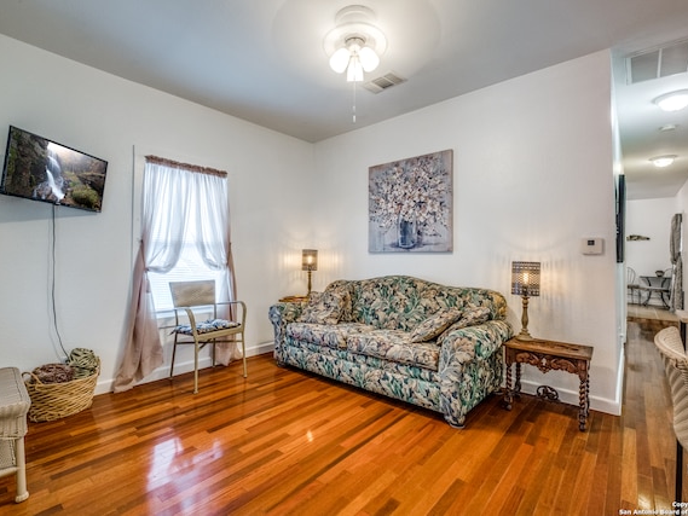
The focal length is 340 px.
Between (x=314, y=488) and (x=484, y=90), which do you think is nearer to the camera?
(x=314, y=488)

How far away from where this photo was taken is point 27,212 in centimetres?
258

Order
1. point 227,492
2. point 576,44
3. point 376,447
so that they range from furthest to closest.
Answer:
1. point 576,44
2. point 376,447
3. point 227,492

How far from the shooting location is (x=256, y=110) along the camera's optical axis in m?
3.79

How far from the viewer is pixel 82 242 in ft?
9.40

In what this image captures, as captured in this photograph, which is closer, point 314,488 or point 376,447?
point 314,488

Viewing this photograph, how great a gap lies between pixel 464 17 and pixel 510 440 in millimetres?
2804

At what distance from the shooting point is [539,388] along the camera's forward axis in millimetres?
2816

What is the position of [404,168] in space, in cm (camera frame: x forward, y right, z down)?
(386, 68, -101)

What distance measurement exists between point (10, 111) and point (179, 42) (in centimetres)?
137

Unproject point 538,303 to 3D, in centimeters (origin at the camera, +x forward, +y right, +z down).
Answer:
(301, 169, 40)

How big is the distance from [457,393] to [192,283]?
268 cm

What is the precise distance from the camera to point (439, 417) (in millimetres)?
2561

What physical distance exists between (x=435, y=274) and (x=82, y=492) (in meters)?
3.16

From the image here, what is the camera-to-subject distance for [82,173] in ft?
8.87

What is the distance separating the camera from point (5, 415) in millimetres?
1619

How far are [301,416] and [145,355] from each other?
1.64 m

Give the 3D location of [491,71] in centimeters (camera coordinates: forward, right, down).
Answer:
(301, 128, -163)

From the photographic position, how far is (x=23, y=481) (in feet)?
5.38

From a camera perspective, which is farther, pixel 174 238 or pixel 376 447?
pixel 174 238

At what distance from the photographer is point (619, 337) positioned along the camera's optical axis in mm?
3254

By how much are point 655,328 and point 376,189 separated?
553 centimetres

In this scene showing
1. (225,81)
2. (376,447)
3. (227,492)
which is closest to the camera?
(227,492)
